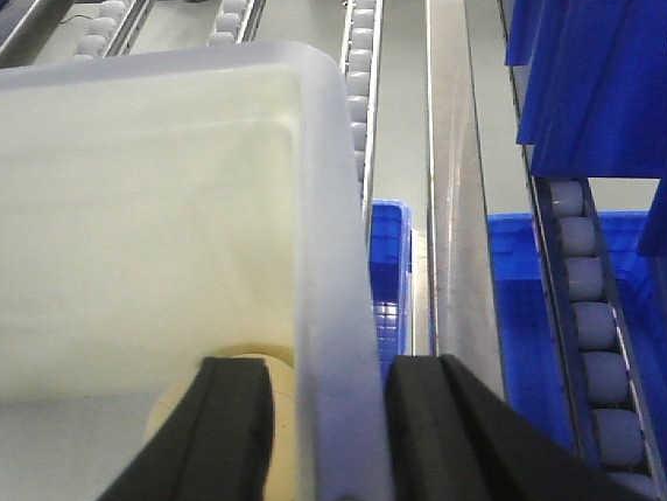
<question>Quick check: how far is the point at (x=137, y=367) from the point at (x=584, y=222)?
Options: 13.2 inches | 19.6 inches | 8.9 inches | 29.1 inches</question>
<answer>13.2 inches</answer>
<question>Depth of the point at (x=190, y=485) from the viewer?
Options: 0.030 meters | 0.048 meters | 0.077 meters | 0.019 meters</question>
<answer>0.077 meters</answer>
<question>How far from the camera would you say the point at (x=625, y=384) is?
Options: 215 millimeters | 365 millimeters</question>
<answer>365 millimeters</answer>
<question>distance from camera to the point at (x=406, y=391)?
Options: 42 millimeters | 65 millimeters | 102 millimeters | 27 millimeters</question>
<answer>102 millimeters</answer>
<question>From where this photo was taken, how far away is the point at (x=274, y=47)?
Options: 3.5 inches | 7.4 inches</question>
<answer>7.4 inches</answer>
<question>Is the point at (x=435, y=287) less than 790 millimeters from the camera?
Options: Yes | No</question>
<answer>Yes</answer>
